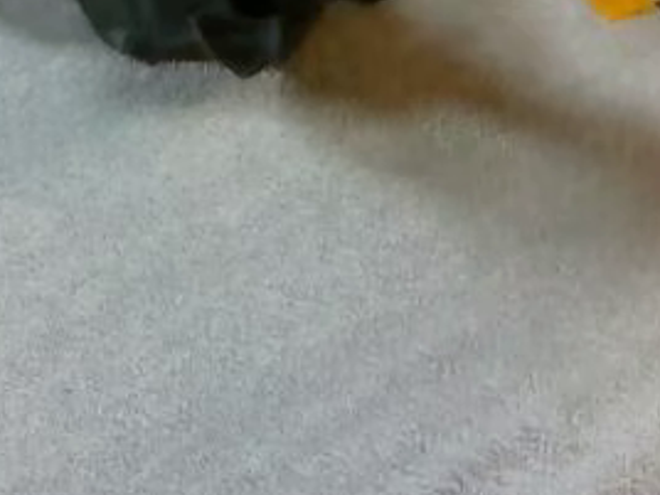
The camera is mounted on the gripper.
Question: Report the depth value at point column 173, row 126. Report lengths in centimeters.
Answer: 66.0

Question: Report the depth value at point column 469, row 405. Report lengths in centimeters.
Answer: 59.2

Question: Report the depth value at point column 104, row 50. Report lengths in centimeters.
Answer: 68.2

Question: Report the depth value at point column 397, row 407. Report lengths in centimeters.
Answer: 58.4

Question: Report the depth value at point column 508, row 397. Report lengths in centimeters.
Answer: 60.0

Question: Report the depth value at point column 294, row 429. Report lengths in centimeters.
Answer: 56.5

